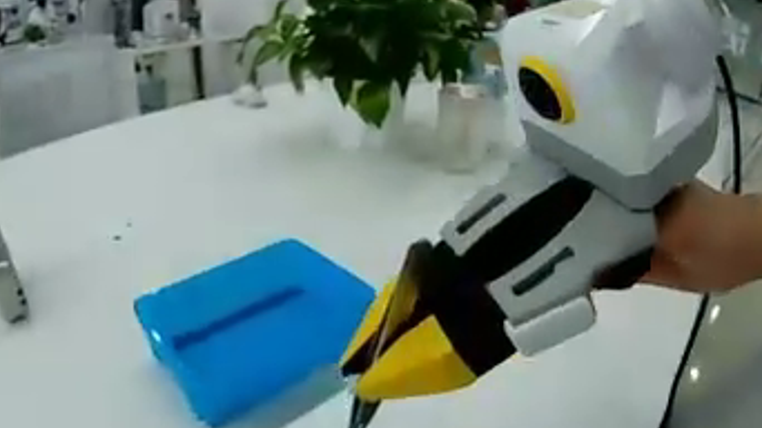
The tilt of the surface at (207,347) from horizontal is 3 degrees.
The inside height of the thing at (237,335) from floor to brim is 49 mm.
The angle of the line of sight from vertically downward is 62 degrees.
